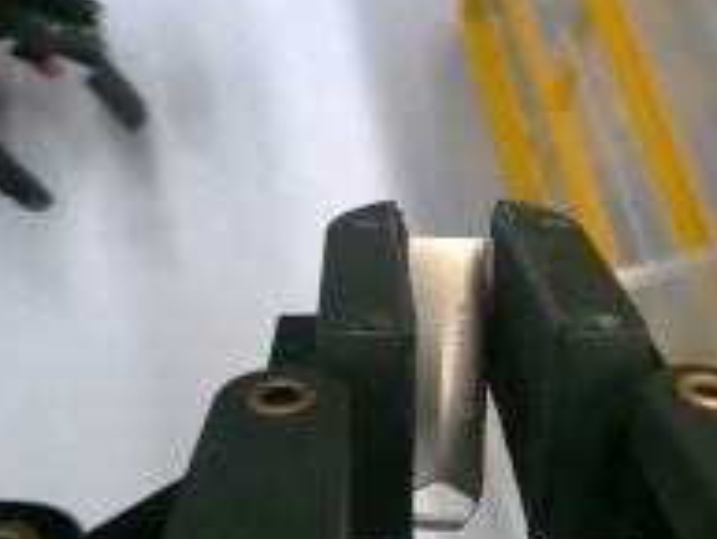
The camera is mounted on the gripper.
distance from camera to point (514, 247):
9 cm.
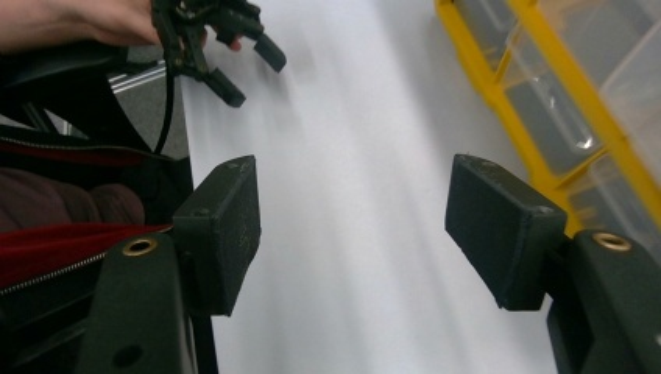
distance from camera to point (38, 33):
37 cm.
